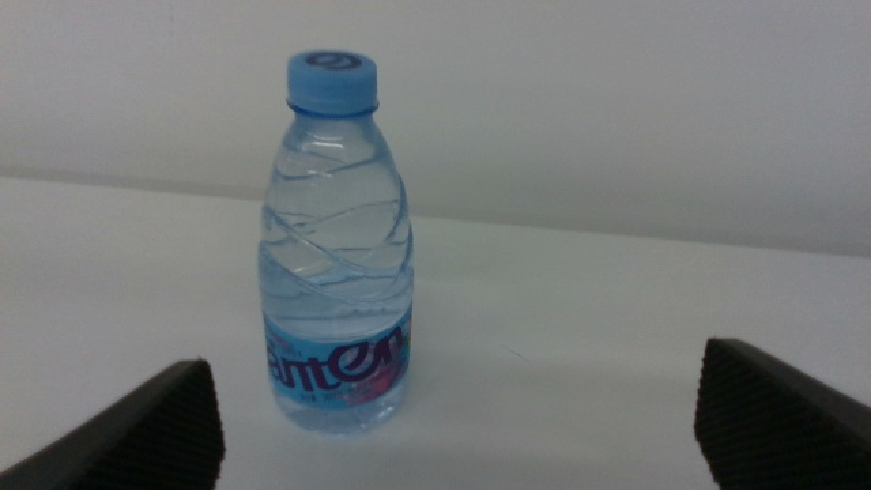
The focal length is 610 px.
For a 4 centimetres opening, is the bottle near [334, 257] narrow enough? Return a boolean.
False
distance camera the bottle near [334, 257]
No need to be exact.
About 22 centimetres.
